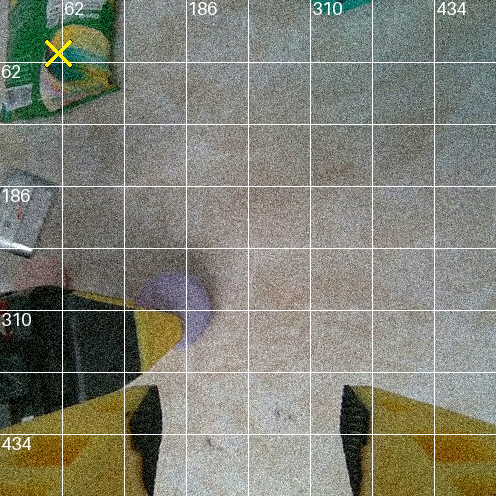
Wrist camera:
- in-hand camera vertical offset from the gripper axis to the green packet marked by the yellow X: up by 7.6 cm
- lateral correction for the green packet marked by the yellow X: left
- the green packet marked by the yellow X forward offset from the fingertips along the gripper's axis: 30.9 cm
